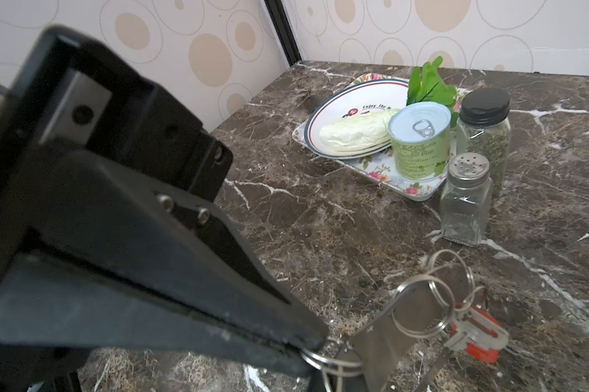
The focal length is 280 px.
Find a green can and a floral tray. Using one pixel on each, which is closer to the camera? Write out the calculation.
Green can: at (418, 126), depth ~ 34.7 cm
Floral tray: at (375, 166), depth ~ 41.5 cm
Depths: 34.7 < 41.5
Closer: green can
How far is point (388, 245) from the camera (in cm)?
33.2
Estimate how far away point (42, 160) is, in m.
0.08
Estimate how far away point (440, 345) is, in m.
0.25
